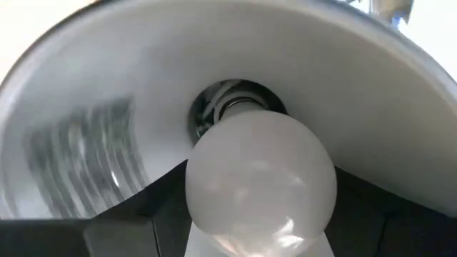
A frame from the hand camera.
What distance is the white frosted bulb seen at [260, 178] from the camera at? 0.069 meters
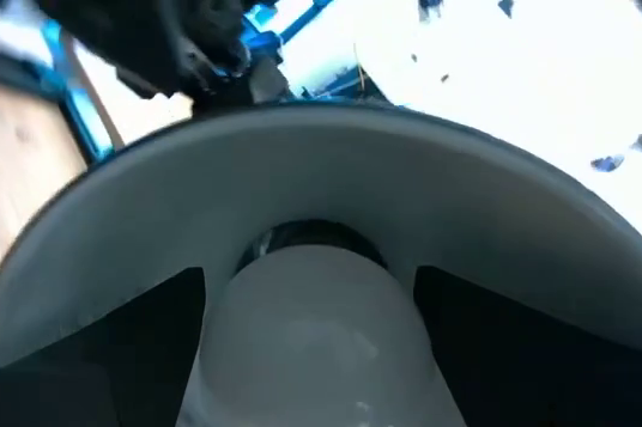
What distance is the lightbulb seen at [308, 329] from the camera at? 0.092 meters
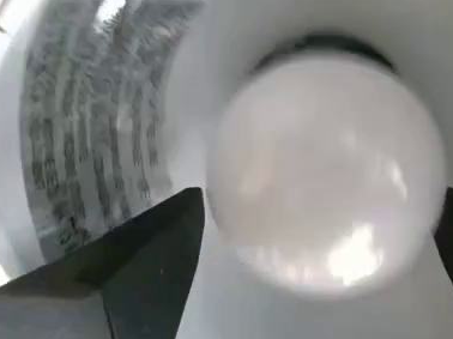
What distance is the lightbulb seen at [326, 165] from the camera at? 0.085 meters
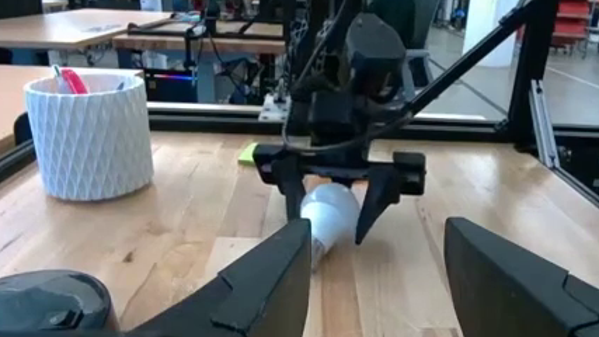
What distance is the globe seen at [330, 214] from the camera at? 0.420 meters
